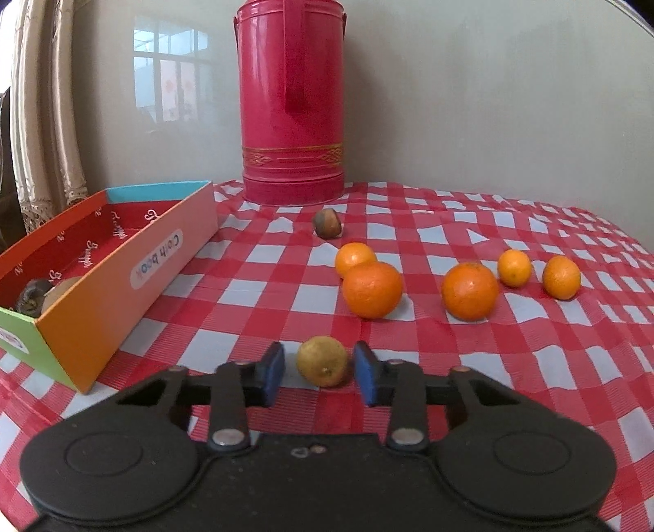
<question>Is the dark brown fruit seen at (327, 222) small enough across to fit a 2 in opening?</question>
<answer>Yes</answer>
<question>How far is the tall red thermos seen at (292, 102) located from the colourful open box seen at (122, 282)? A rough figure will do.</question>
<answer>The distance of the tall red thermos from the colourful open box is about 11 in.</answer>
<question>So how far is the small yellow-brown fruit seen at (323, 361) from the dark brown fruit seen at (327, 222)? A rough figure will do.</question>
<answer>distance from the small yellow-brown fruit seen at (323, 361) to the dark brown fruit seen at (327, 222) is roughly 7 in</answer>
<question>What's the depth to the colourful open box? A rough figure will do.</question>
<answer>The z-distance from the camera to the colourful open box is 7 in.</answer>
